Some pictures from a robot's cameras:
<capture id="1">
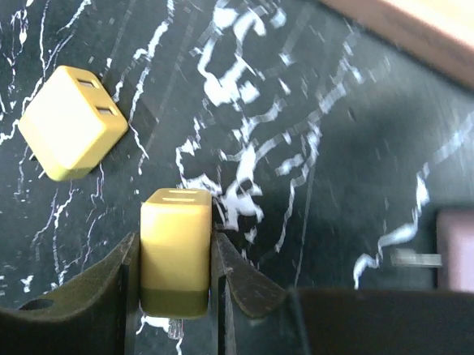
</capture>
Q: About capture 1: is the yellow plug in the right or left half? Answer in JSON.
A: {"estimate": "left"}
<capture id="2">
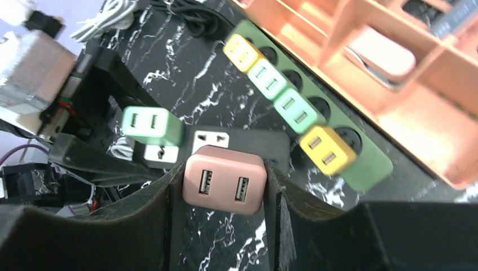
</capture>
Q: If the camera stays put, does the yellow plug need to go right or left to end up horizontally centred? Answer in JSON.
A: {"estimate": "left"}
